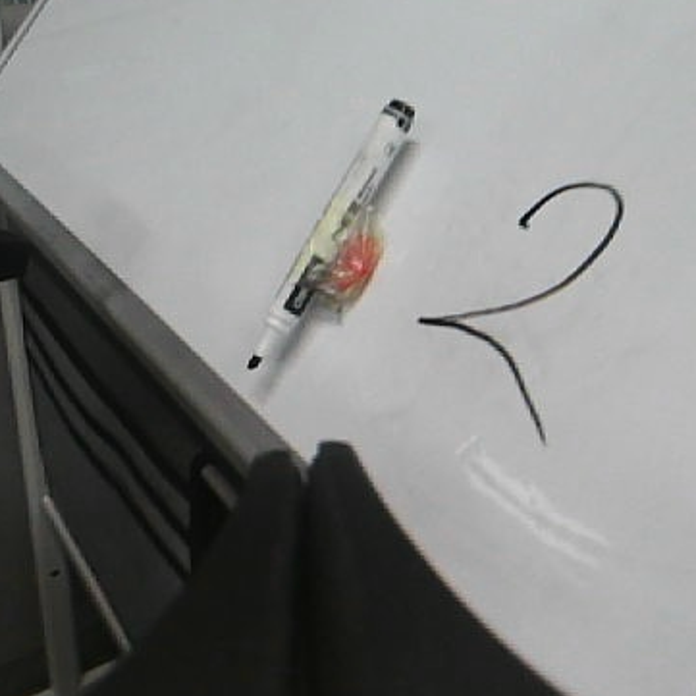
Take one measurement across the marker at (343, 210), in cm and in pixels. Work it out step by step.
Physical size ≈ 14.4 cm
Edge pixels: (249, 369), (407, 104)
Size in pixels = √((407 - 249)² + (369 - 104)²) = 309 px
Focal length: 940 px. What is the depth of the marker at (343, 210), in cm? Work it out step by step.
Depth = focal length × physical size / size in pixels = 940 × 14.4 / 309 = 43.8 cm
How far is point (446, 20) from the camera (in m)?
0.470
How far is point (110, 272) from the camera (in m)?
0.586
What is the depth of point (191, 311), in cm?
50.9
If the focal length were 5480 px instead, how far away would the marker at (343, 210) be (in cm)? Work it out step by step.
Depth = focal length × physical size / size in pixels = 5480 × 14.4 / 309 = 255.4 cm
